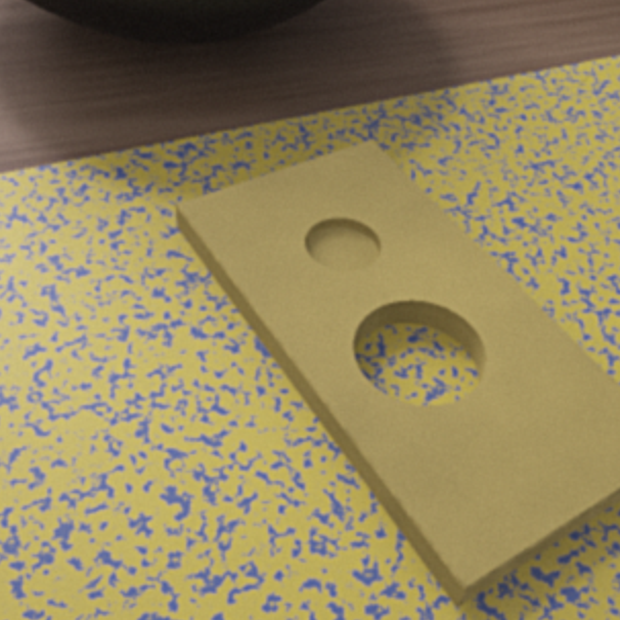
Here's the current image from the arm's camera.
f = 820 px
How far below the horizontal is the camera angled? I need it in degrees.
around 48°
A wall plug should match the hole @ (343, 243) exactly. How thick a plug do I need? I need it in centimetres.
around 2 cm
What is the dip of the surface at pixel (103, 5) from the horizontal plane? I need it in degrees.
around 62°
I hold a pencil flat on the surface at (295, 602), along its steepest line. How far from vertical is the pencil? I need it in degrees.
around 90°
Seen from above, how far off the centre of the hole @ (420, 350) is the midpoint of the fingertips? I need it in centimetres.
around 8 cm
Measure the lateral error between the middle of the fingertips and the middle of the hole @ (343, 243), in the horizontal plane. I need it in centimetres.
around 11 cm
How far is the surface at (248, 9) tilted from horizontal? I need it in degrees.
around 59°
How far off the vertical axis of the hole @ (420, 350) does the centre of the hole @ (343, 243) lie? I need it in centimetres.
around 4 cm
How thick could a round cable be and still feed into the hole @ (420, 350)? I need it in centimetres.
around 3 cm
